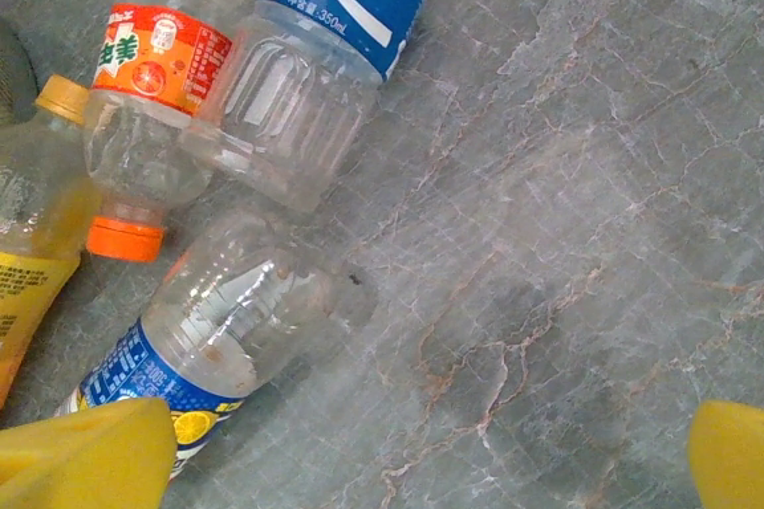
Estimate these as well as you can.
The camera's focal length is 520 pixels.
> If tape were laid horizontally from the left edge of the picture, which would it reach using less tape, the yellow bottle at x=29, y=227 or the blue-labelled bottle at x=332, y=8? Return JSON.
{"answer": "the yellow bottle"}
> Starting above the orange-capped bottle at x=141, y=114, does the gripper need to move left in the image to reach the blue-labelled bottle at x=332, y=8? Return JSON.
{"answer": "no"}
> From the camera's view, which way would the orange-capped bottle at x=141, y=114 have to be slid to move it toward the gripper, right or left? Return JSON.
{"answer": "right"}
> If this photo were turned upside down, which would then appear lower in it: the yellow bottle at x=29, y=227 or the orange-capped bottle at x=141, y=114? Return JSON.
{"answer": "the orange-capped bottle"}
